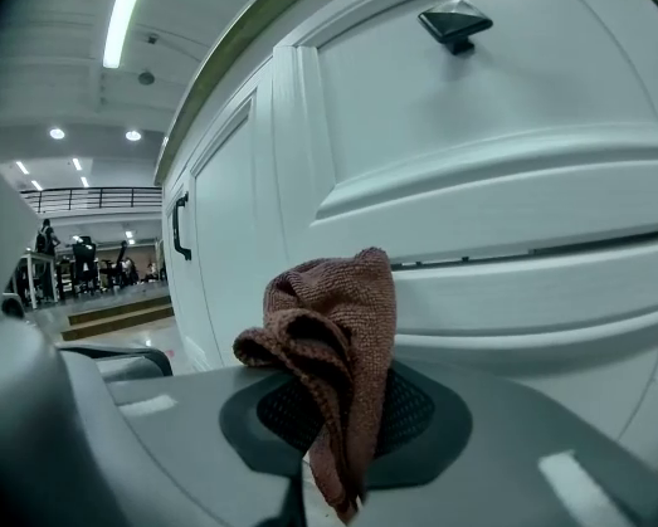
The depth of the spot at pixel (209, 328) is 315 millimeters.
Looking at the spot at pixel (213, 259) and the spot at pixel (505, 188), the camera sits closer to the spot at pixel (505, 188).
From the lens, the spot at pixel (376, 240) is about 94 millimeters away.
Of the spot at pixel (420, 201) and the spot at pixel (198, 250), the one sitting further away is the spot at pixel (198, 250).
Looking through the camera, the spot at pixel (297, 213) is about 128 millimeters away.
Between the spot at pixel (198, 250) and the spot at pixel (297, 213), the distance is 260 millimeters.
